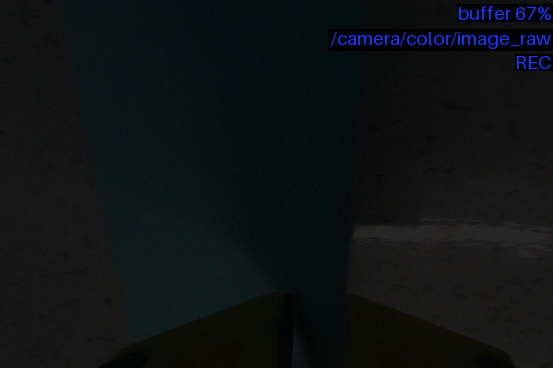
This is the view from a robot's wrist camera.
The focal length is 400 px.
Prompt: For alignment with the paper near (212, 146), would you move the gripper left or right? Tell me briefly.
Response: Should be left.

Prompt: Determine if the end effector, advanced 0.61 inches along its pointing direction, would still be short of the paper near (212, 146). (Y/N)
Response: Y

